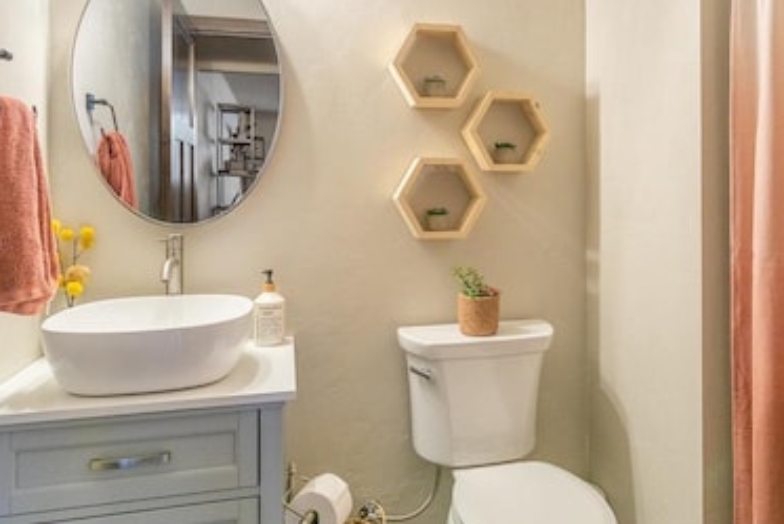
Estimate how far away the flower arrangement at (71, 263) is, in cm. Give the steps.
Endpoints: (69, 224), (69, 306)
Actual span ≈ 22.1 cm
Apparent span = 306 - 224 = 82 px
Focal length ≈ 590 px
Depth = focal length * actual span / apparent span = 590 * 22.1 / 82 = 159.0 cm
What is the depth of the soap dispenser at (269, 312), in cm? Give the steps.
Endpoints: (269, 268), (269, 347)
Actual span ≈ 21.5 cm
Apparent span = 347 - 268 = 79 px
Depth = focal length * actual span / apparent span = 590 * 21.5 / 79 = 160.6 cm
